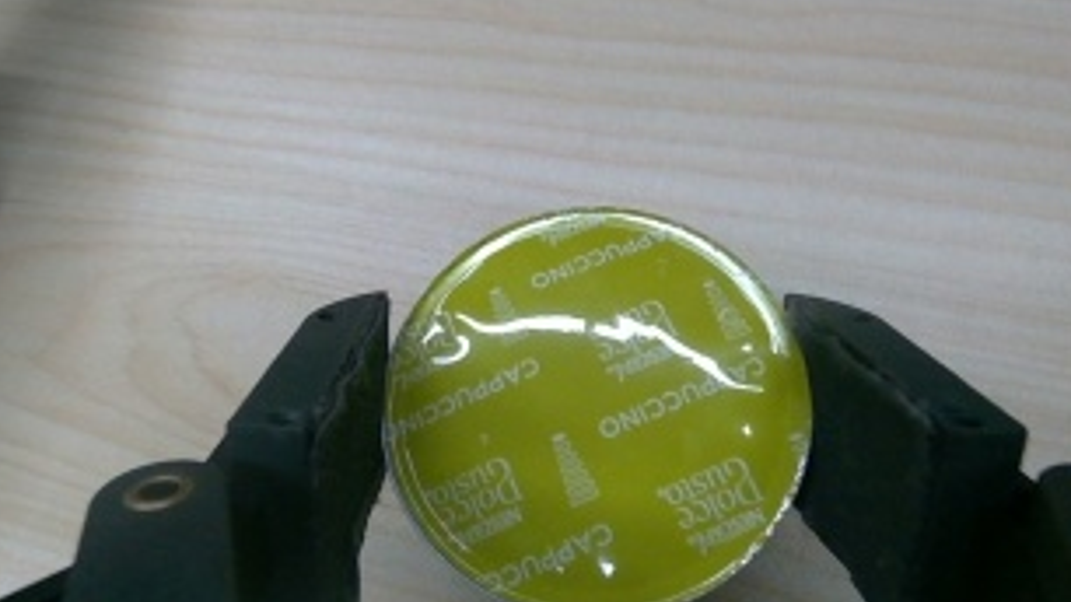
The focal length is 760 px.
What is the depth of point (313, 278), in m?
0.162
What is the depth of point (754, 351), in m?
0.087
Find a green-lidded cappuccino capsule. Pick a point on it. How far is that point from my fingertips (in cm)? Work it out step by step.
Where the fingertips would meet: at (576, 341), depth ≈ 11.2 cm
Green-lidded cappuccino capsule: at (596, 418), depth ≈ 8.6 cm
Forward = object depth - fingertip depth = 8.6 - 11.2 = -2.6 cm
Right of the fingertips ≈ 0.0 cm
Down from the fingertips ≈ 0.7 cm
Straight-line distance = sqrt(forward^2 + right^2 + down^2) = sqrt((-2.6)^2 + 0.0^2 + 0.7^2) = 2.7 cm
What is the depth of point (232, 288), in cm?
16.4
